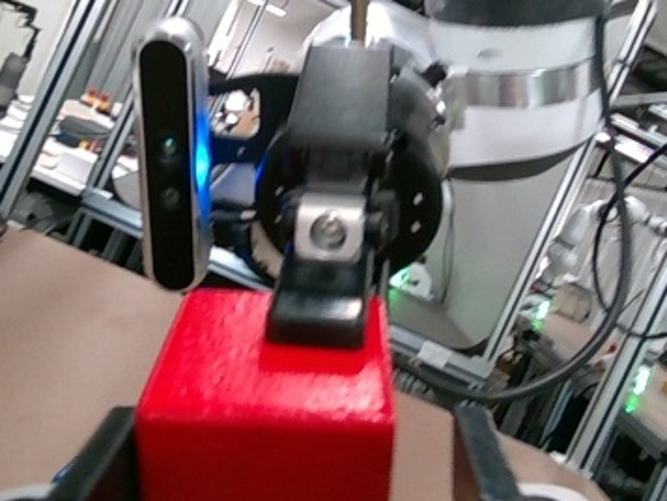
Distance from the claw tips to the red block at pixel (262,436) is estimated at 25 mm.
